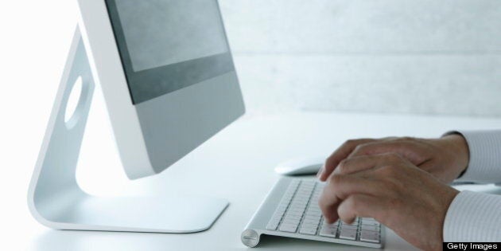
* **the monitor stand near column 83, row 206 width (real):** 19 centimeters.
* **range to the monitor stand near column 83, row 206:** 105 centimeters.
